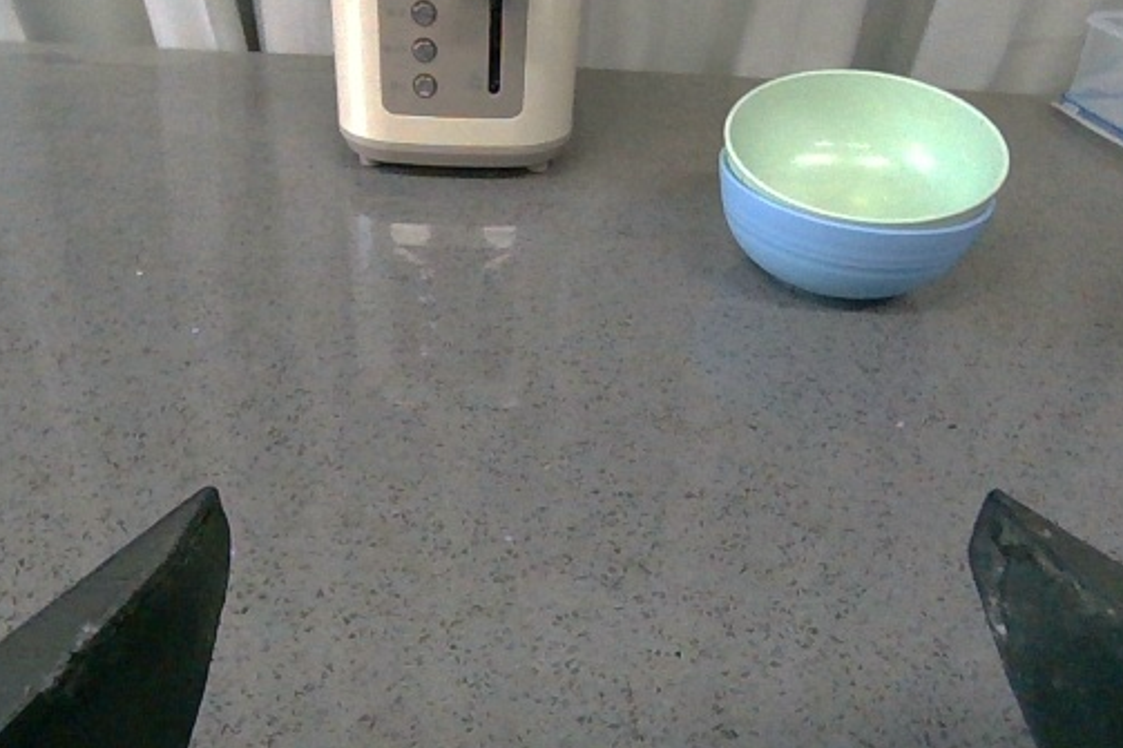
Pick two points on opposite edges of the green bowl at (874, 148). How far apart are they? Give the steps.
Physical size ~ 13.3 cm
Edge pixels: (727, 129), (1009, 165)
Size in pixels = sqrt((1009 - 727)**2 + (165 - 129)**2) = 284 px
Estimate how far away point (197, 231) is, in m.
0.497
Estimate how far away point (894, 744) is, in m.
0.247
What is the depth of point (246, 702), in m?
0.250
